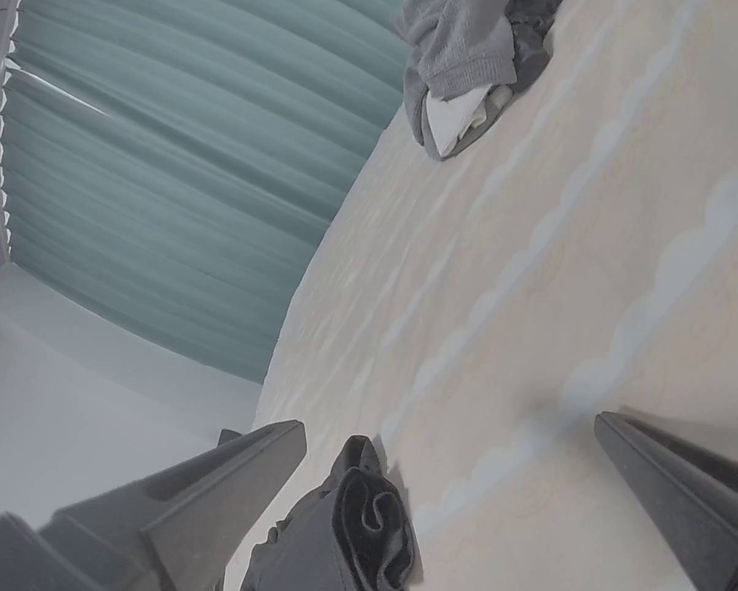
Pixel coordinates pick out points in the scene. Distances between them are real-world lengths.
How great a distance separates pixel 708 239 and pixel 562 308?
0.07 m

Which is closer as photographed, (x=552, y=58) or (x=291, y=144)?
(x=552, y=58)

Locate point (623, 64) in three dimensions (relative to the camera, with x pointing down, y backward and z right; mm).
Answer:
(-132, -114, 138)

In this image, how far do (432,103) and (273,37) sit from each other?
4.568ft

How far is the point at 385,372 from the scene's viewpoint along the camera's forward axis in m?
0.26

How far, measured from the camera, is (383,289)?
0.35 m

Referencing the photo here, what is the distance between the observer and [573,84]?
6.06 inches

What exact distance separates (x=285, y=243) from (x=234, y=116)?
2.433ft

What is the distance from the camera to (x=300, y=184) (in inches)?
64.17

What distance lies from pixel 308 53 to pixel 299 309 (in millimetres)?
1125

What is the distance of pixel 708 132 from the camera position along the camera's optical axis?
0.215 ft

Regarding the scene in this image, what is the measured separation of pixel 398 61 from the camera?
47.68 inches

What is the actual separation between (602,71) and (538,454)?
213mm

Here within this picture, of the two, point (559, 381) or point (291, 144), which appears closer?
point (559, 381)

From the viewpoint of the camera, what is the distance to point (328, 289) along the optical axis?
687mm

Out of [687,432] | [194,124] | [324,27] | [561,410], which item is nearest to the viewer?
[687,432]

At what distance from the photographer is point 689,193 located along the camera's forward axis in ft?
0.24

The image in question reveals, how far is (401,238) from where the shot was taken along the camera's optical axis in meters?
0.35

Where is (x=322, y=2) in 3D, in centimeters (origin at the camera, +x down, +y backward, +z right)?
(-124.6, -106.8, -27.2)

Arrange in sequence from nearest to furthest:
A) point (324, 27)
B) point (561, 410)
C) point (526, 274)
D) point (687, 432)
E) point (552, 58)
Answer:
point (687, 432) < point (561, 410) < point (526, 274) < point (552, 58) < point (324, 27)

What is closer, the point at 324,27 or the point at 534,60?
the point at 534,60

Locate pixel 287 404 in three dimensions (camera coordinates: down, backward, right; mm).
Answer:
(219, -642, -169)

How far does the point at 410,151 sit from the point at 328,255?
0.51 meters
